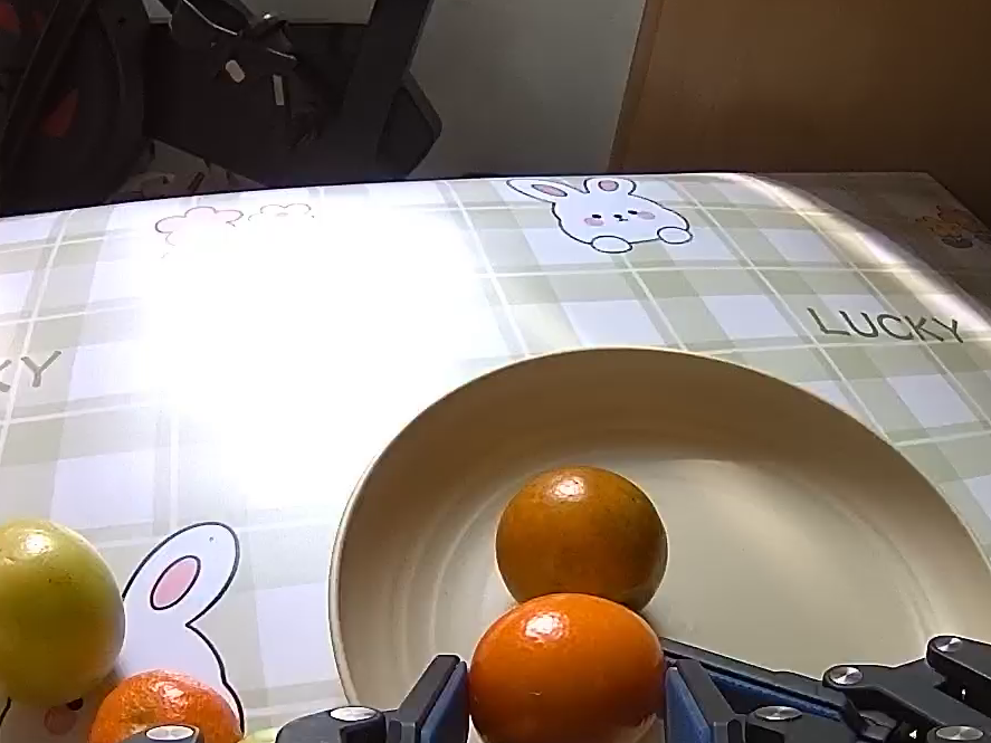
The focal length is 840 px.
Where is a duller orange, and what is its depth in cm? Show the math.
Position in the image: (580, 536)
Edges: (496, 529), (668, 543)
Size in pixels = √((668 - 496)² + (543 - 529)²) = 173 px
Real size ≈ 4.3 cm
Distance from the camera = focal length × real size / size in pixels = 840 × 4.3 / 173 = 20.9 cm
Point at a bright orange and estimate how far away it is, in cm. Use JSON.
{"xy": [565, 694], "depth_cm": 13.7}
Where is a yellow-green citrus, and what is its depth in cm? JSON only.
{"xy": [38, 609], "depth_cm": 16.3}
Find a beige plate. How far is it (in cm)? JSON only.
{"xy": [858, 508], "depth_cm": 26.4}
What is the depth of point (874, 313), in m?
0.376
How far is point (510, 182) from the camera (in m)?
0.412
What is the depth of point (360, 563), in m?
0.204
